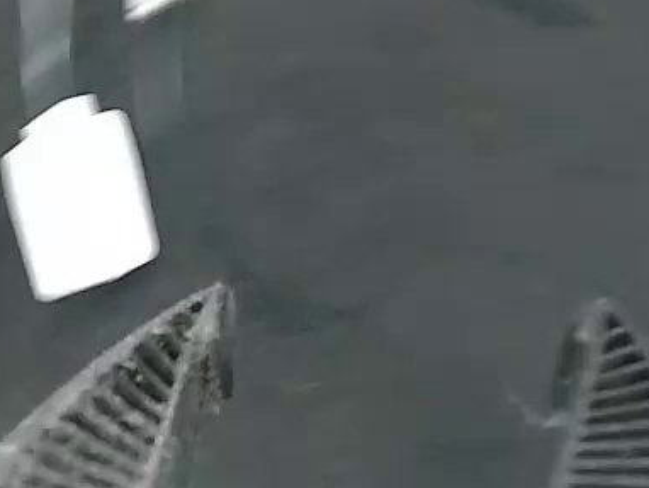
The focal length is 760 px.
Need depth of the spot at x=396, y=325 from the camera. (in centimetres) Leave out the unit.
28.5

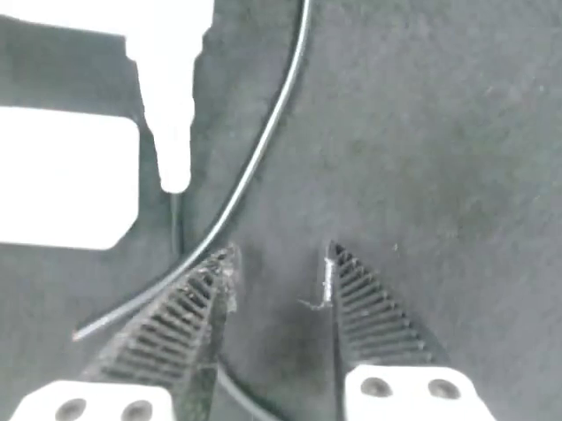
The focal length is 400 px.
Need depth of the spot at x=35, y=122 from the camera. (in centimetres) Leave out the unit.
11.0

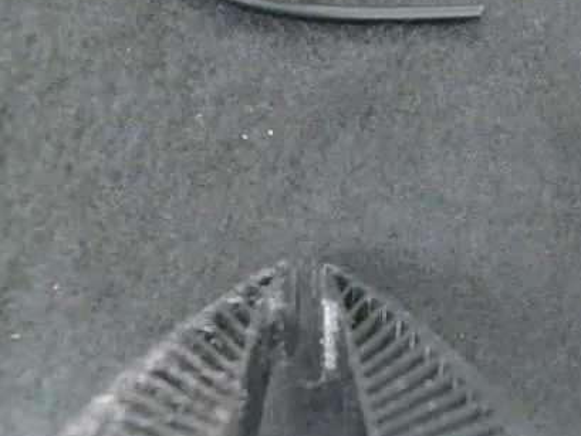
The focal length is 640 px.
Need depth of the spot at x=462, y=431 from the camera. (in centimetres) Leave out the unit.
8.7

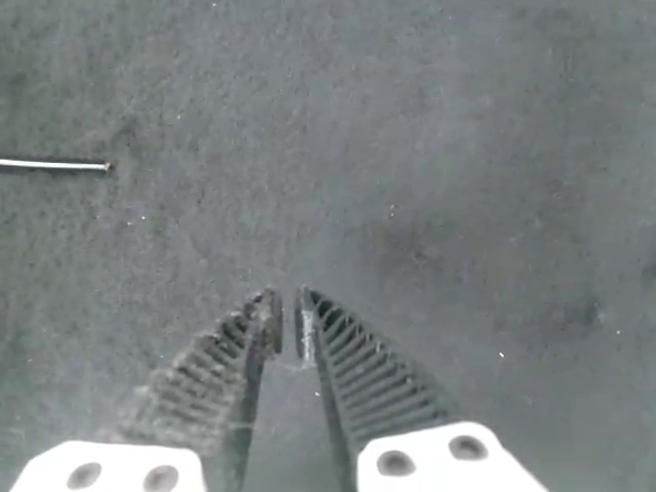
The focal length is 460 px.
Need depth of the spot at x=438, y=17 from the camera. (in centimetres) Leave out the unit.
18.1

